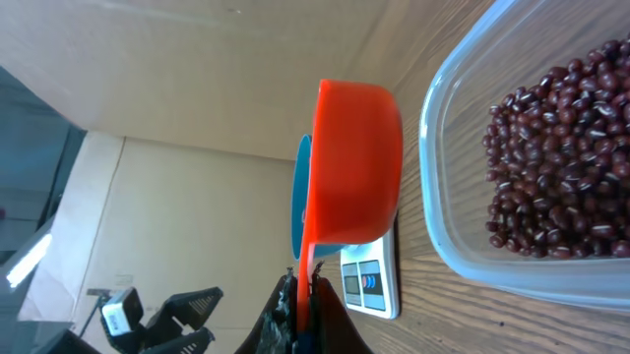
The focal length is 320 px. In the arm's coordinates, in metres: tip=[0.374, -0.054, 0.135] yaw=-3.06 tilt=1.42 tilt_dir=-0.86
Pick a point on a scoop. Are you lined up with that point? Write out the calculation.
Scoop: at (357, 131)
Where the gripper would land if lowered straight down: (523, 302)
Offset right in the picture ≈ 0.026 m (measured parallel to the ground, though from here the point appears left of the landing spot)
Offset up in the picture ≈ 0.043 m
Picture right, in the arm's axes = (cos(yaw), sin(yaw)) = (cos(-3.06), sin(-3.06)) = (-0.997, -0.082)
Picture up, in the arm's axes = (-sin(yaw), cos(yaw)) = (0.082, -0.997)
Move = offset right · picture right + offset up · picture up = 0.026 · (-0.997, -0.082) + 0.043 · (0.082, -0.997) = (-0.022, -0.045) m
New position = tip + move = (0.374, -0.054) + (-0.022, -0.045) = (0.352, -0.099) m
Length of the move = √((-0.022)² + (-0.045)²) = 0.050 m
Lined up (within 0.02 m)? 0.050 ≥ 0.02, so no
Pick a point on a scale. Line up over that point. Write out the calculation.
Scale: at (368, 260)
Where the gripper would land if lowered straight down: (523, 302)
Offset right in the picture ≈ -0.266 m
Offset up in the picture ≈ 0.082 m
Picture right, in the arm's axes = (cos(yaw), sin(yaw)) = (cos(-3.06), sin(-3.06)) = (-0.997, -0.082)
Picture up, in the arm's axes = (-sin(yaw), cos(yaw)) = (0.082, -0.997)
Move = offset right · picture right + offset up · picture up = -0.266 · (-0.997, -0.082) + 0.082 · (0.082, -0.997) = (0.272, -0.060) m
New position = tip + move = (0.374, -0.054) + (0.272, -0.060) = (0.646, -0.114) m
Length of the move = √(0.272² + (-0.060)²) = 0.279 m
Lined up already (within 0.02 m)? 0.279 ≥ 0.02, so no
